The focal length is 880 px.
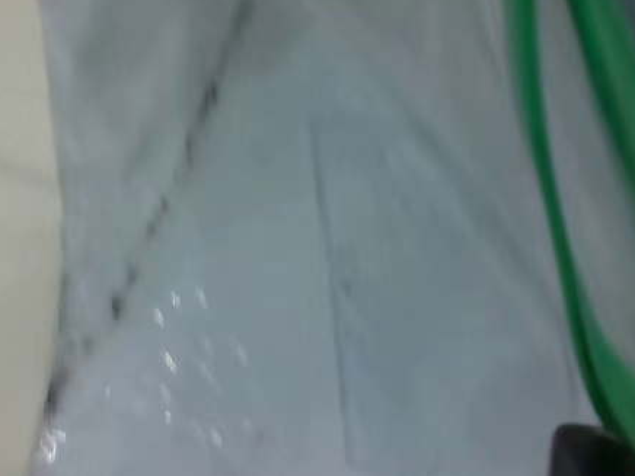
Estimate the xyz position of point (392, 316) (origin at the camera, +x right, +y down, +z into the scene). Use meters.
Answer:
(0.025, 0.026, 0.294)

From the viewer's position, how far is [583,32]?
29.5 cm

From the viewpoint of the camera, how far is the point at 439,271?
29.5 cm

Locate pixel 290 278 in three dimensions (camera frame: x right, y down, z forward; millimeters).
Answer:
(-9, 14, 300)

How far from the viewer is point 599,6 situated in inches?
11.62

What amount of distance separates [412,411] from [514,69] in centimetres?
11.9

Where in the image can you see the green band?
(546, 179)

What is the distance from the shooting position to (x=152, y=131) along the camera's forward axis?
1.032 ft

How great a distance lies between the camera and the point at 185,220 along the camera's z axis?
1.004 feet

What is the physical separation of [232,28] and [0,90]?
0.087 meters

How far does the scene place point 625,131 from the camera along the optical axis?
28.7 cm

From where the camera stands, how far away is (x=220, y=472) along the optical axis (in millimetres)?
287

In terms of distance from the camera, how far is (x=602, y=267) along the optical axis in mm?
280

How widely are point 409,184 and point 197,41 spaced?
94mm
